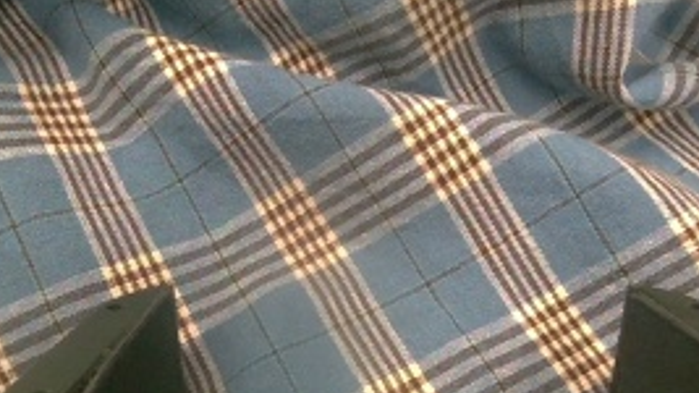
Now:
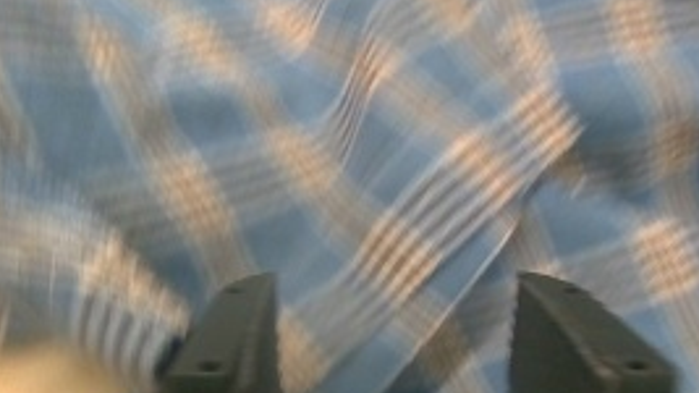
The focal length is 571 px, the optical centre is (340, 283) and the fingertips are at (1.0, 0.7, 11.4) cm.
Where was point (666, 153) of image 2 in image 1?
[428, 12]
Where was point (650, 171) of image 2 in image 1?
[413, 39]
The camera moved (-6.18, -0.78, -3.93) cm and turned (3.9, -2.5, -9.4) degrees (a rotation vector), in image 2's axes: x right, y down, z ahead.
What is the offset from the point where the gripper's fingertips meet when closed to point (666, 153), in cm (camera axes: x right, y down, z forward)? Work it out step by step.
Same point in image 1: (428, 12)
Lens distortion: small
Without the rotation = (428, 12) rotated by (-3.9, 2.5, 9.4) degrees = (490, 75)
Parallax in x = 490 - 666 = -176 px
Pixels from centre = 490 - 340 = 150 px
Depth = (focal length * move right - pixels from centre * move ahead) / parallax = (571 * (-6.18) - 150 * (-3.93)) / (-176) = (-3528.78 - (-589.5)) / (-176) = -2939.28 / (-176) = 16.7 cm
Right of the camera = (x - centre x) * depth / focal length = (666 - 340) * 16.7 / 571 = 9.5 cm
Down from the camera = (y - centre y) * depth / focal length = (153 - 283) * 16.7 / 571 = -3.8 cm
Offset = (right, down, depth) - fingertips = (9.5, -3.8, 16.7) - (1.0, 0.7, 11.4) = (8.5, -4.5, 5.3) cm
Between the fingers? no
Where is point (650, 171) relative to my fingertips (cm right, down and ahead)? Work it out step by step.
Same point in image 1: (413, 39)
Lens distortion: small
Without the rotation = (413, 39) rotated by (-3.9, 2.5, 9.4) degrees = (471, 99)
Parallax in x = 471 - 650 = -179 px
Pixels from centre = 471 - 340 = 131 px
Depth = (focal length * move right - pixels from centre * move ahead) / parallax = (571 * (-6.18) - 131 * (-3.93)) / (-179) = (-3528.78 - (-514.83)) / (-179) = -3013.95 / (-179) = 16.8 cm
Right of the camera = (x - centre x) * depth / focal length = (650 - 340) * 16.8 / 571 = 9.1 cm
Down from the camera = (y - centre y) * depth / focal length = (171 - 283) * 16.8 / 571 = -3.3 cm
Offset = (right, down, depth) - fingertips = (9.1, -3.3, 16.8) - (1.0, 0.7, 11.4) = (8.1, -4.0, 5.4) cm
Between the fingers? no
